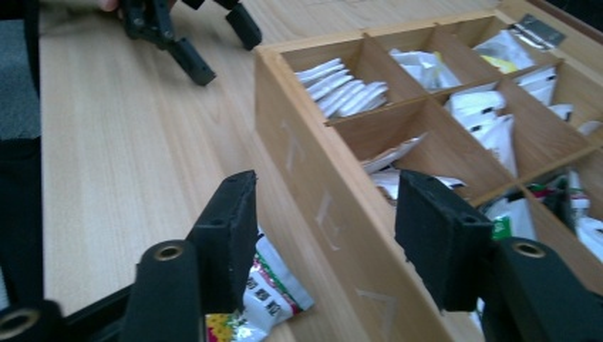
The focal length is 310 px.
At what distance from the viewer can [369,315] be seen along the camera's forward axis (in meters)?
0.16

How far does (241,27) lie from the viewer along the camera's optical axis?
30.5 centimetres

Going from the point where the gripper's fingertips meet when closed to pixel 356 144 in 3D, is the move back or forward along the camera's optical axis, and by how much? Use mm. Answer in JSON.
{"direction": "forward", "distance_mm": 76}

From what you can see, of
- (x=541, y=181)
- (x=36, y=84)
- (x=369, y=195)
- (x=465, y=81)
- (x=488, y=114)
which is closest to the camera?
(x=369, y=195)

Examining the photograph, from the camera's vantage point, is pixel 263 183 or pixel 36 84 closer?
pixel 263 183

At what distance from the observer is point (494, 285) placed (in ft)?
0.21

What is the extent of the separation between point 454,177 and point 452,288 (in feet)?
0.41

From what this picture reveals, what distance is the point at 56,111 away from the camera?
0.24 meters

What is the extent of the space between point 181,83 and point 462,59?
0.776 ft

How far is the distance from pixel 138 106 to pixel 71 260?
0.13m

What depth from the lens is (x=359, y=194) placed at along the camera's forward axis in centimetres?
14.0

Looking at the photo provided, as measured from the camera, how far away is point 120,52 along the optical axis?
0.30 meters

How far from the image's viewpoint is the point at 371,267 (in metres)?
0.14

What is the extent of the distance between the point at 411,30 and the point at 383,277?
0.19m

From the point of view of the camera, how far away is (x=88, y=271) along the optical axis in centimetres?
17.7

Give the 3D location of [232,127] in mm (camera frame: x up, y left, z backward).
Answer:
(36, 56, -255)

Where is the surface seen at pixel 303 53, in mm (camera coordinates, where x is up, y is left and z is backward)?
(78, -2, -204)

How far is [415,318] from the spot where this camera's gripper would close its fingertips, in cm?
6.6

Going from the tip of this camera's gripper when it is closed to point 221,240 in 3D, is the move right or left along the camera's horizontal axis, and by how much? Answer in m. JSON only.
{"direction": "left", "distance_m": 0.026}

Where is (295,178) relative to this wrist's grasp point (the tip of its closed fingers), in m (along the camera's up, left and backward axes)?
(0.001, 0.013, -0.094)

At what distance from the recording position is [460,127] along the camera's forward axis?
172 mm

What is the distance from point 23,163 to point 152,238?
0.16 m

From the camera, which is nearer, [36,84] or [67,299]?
[67,299]

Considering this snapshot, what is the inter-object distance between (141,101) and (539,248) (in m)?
0.28

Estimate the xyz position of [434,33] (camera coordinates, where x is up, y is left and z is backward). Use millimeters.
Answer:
(111, -108, -248)

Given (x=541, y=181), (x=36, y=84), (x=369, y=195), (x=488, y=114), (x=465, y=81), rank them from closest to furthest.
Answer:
(x=369, y=195) < (x=541, y=181) < (x=488, y=114) < (x=465, y=81) < (x=36, y=84)

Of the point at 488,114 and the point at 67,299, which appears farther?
the point at 488,114
